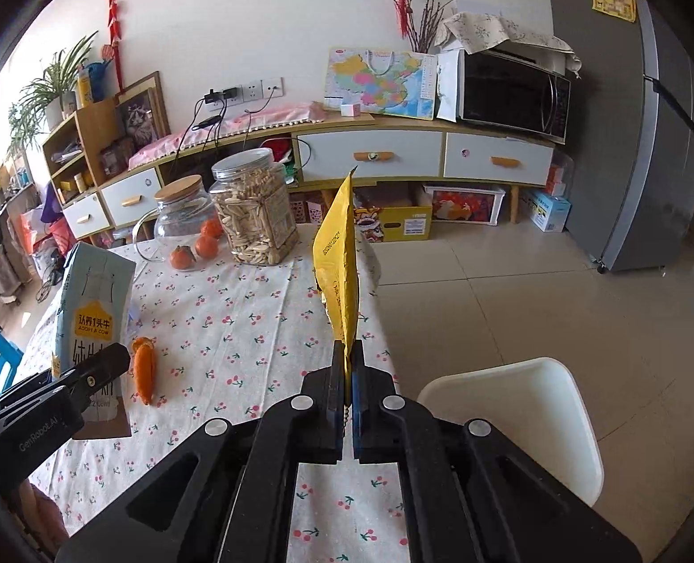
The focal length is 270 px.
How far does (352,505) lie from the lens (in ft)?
0.52

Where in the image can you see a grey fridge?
(639, 148)

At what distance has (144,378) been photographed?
0.23 meters

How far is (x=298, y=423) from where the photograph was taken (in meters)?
0.07

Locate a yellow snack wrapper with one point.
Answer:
(341, 267)

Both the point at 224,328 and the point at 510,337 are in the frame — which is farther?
the point at 510,337

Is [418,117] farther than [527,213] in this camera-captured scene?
No

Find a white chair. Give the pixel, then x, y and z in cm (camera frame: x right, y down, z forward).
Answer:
[519,418], at (28.0, 22.5, 34.1)

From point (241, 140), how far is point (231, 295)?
68.1cm

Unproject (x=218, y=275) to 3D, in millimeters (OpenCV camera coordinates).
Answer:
(-188, -9, 372)

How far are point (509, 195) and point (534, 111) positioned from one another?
402 mm

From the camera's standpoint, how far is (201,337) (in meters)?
0.29

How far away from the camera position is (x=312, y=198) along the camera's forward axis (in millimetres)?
1026

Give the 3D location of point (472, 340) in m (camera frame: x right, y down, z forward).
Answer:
(0.317, 0.149, 0.632)

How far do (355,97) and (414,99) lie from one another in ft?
0.72

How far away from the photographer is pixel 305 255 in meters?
0.39

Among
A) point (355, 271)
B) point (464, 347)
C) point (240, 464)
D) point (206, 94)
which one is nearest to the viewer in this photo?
point (240, 464)

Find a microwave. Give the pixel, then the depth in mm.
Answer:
(510, 94), 616 mm

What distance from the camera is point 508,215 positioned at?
1.03 metres

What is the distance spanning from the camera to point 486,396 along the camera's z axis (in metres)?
0.31

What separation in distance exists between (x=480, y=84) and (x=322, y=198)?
2.320 ft
